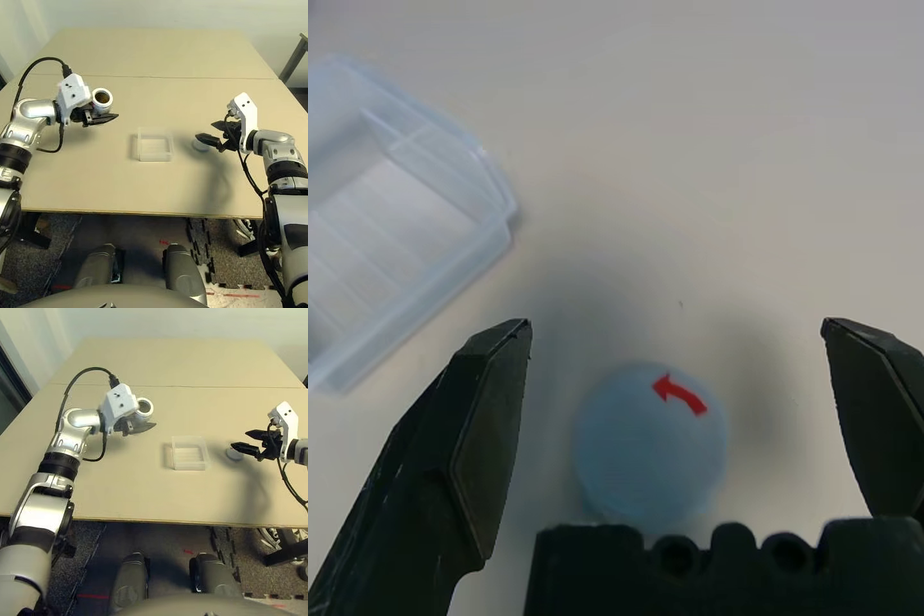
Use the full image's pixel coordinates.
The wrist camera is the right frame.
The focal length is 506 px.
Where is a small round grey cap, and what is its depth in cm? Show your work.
Position in the image: (650, 443)
Edge pixels: (576, 417), (723, 475)
Size in the image = sqrt((723 - 576)**2 + (475 - 417)**2) = 158 px
True size ~ 5.3 cm
Depth = focal length * true size / size in the image = 506 * 5.3 / 158 = 17.0 cm
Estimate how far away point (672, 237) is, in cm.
21.1
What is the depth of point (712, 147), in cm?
23.7
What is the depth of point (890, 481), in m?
0.090
